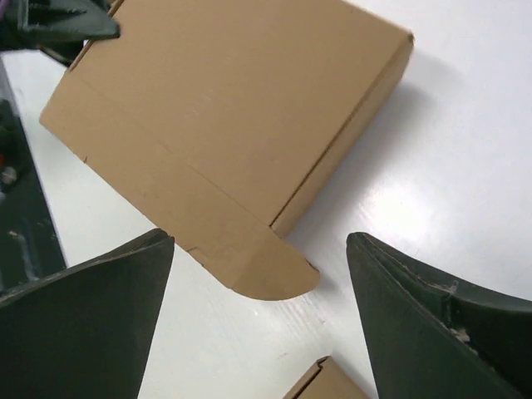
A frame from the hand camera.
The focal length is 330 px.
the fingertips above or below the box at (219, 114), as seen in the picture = below
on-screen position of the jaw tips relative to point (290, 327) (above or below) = above
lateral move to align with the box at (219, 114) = 1.4 inches left
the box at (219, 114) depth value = 10.6 inches
